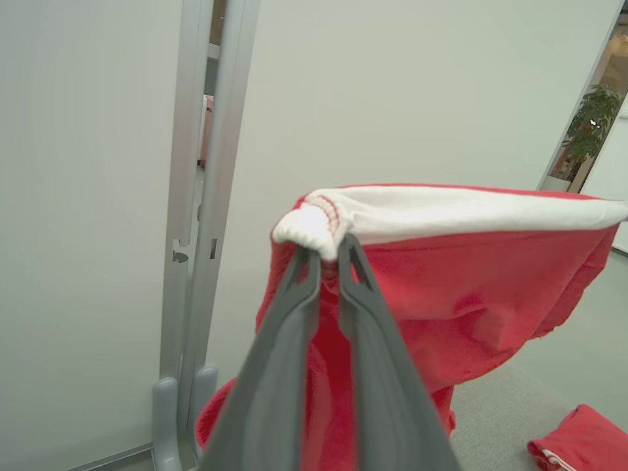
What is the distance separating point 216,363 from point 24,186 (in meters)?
0.424

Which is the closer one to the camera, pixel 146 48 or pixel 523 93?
pixel 146 48

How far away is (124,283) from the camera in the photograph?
0.449 m

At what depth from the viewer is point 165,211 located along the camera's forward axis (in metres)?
0.435

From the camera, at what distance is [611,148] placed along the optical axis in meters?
2.598

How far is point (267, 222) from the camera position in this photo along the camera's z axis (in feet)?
1.737

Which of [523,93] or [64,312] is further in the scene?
[523,93]

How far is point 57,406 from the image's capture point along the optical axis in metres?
0.477

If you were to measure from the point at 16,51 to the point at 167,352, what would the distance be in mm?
453

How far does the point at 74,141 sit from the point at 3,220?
117mm

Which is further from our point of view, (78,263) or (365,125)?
(365,125)

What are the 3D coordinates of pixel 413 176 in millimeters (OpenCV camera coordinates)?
(210, -123, 659)

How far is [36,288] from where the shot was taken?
15.40 inches

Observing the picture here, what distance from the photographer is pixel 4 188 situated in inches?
12.99

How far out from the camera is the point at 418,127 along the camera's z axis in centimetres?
61.1

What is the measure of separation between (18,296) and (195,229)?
0.734 ft

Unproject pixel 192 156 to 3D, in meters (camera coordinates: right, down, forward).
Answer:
(-0.161, -0.105, 0.422)
